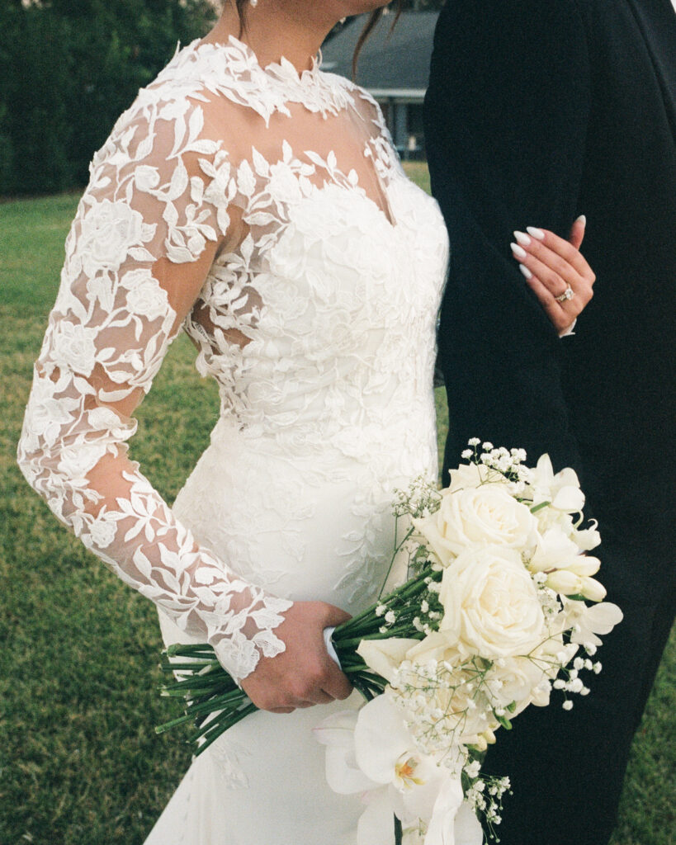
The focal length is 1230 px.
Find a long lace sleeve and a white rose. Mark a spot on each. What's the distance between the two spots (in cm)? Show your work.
Long lace sleeve: pixel (120, 362), depth ≈ 93.7 cm
White rose: pixel (477, 522), depth ≈ 88.1 cm
Offset across the image ≈ 29.0 cm
Depth offset = 93.7 − 88.1 = 5.6 cm
Total distance = √(offset across the image² + depth offset²) = √(29.0² + 5.6²) = 29.5 cm
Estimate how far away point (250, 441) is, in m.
1.080
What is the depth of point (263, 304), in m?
0.996
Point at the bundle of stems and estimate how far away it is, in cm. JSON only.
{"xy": [346, 639], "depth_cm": 98.7}
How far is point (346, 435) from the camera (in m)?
1.073
